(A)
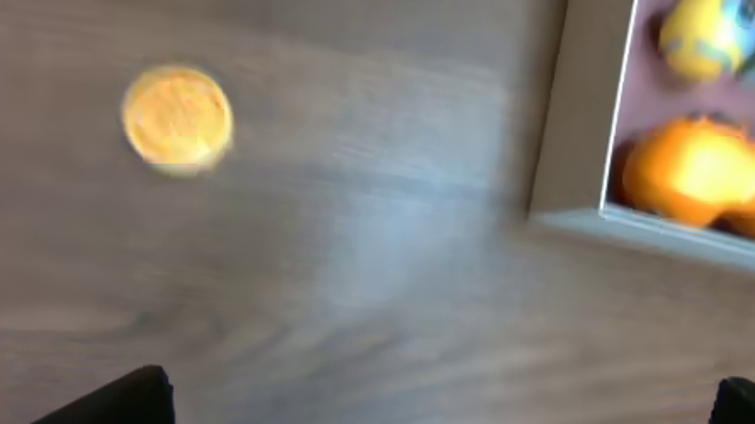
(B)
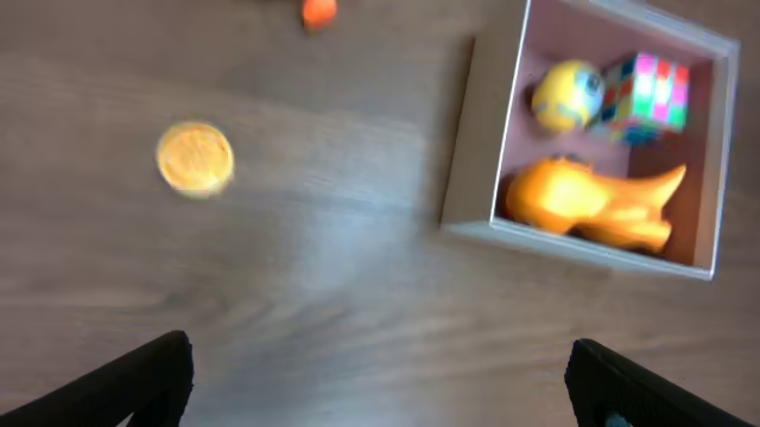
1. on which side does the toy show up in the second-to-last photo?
Right.
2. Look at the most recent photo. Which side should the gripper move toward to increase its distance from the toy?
Left.
